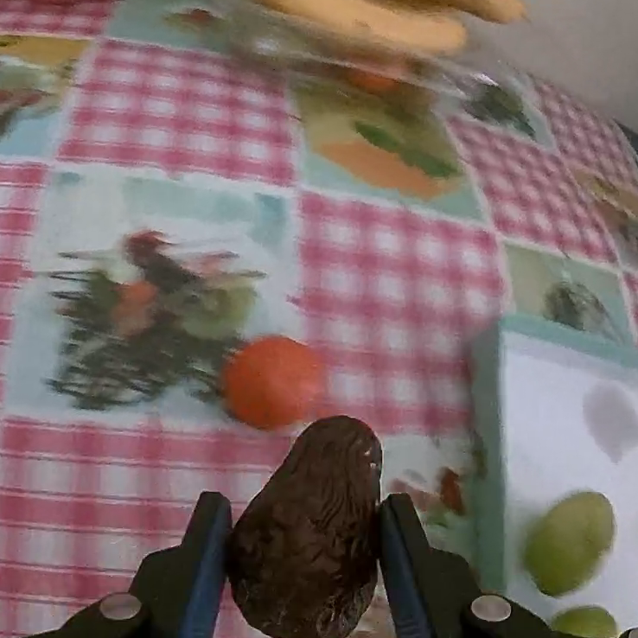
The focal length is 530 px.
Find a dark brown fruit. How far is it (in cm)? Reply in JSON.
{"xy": [305, 545], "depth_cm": 9.9}
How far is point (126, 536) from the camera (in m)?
0.18
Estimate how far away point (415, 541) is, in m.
0.09
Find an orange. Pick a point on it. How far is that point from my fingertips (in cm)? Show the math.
Where the fingertips would meet: at (296, 505), depth ≈ 13.1 cm
Orange: at (271, 380), depth ≈ 19.0 cm
Forward = object depth − fingertip depth = 19.0 − 13.1 = 5.9 cm
Right of the fingertips ≈ -0.9 cm
Down from the fingertips ≈ -3.0 cm
Total distance = √(forward² + right² + down²) = √(5.9² + (-0.9)² + (-3.0)²) = 6.7 cm
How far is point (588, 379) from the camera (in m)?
0.28
